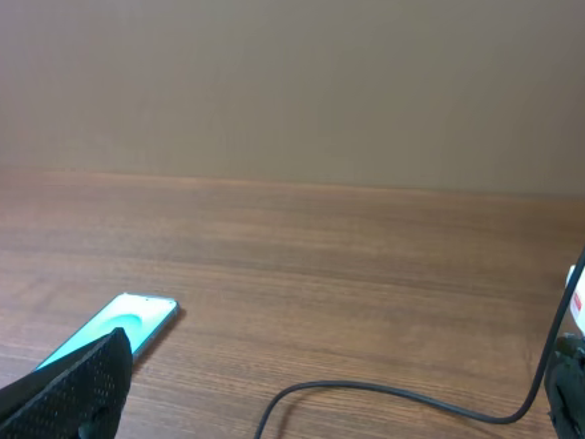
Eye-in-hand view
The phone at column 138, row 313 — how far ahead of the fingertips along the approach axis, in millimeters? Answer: 237
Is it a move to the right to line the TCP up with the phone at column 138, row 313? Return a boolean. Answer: false
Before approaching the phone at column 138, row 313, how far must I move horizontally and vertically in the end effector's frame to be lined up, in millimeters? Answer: 184 to the left, then 185 down
